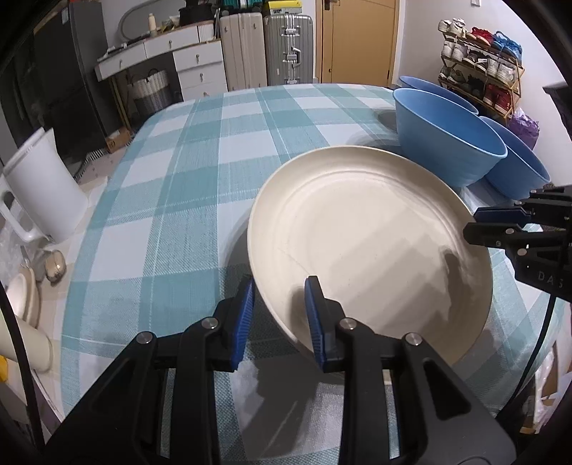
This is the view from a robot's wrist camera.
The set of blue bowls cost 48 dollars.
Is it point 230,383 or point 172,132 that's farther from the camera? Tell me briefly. Probably point 172,132.
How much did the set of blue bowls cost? 48 dollars
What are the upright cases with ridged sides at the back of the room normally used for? Carrying belongings when travelling
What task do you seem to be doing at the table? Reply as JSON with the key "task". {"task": "handling a large cream-coloured bowl on the table"}
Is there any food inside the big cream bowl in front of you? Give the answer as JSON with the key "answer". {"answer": "no"}
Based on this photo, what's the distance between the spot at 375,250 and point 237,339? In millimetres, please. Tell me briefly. Close to 157 mm.
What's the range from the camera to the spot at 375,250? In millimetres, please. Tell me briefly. I'd say 189 mm.
